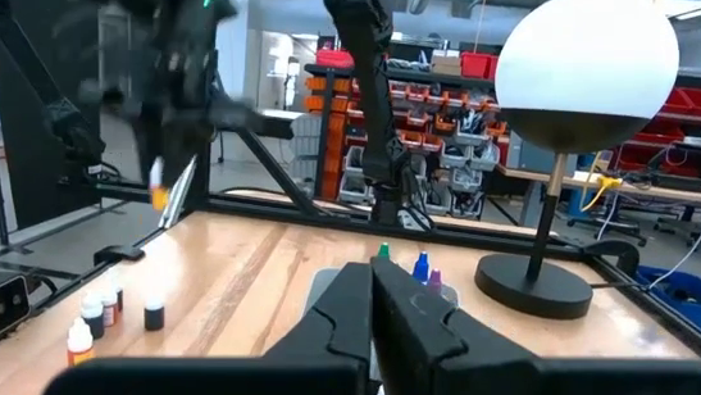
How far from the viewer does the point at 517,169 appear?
229.3 cm

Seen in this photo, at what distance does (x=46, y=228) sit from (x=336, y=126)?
6.587 feet

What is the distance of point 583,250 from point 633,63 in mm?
388

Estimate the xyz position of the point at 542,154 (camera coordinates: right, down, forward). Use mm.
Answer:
(1036, -232, 2305)

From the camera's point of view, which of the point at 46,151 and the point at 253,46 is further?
the point at 253,46

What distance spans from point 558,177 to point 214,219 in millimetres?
553

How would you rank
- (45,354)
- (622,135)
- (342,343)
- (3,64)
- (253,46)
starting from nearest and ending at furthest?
(342,343), (45,354), (622,135), (3,64), (253,46)

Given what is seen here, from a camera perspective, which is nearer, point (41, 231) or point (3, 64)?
point (3, 64)

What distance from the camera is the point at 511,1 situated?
445.4 centimetres

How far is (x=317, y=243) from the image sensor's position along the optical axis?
2.288ft

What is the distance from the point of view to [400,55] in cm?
249.1

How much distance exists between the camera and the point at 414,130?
235.3 cm

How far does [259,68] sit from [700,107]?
420.8cm

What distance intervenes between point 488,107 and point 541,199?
734 millimetres

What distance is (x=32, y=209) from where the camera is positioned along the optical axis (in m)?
2.491

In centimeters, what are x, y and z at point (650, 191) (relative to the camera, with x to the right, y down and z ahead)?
(157.3, -3.0, 226.1)

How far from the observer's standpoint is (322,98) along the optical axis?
8.899ft

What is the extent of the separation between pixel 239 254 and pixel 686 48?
559.6 cm

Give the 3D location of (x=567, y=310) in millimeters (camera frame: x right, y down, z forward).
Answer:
(275, 145, 542)

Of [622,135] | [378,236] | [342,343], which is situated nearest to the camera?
[342,343]

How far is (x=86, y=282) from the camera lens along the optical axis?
1.564 feet

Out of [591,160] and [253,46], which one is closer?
[591,160]

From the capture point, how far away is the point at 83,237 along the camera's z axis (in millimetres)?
2587
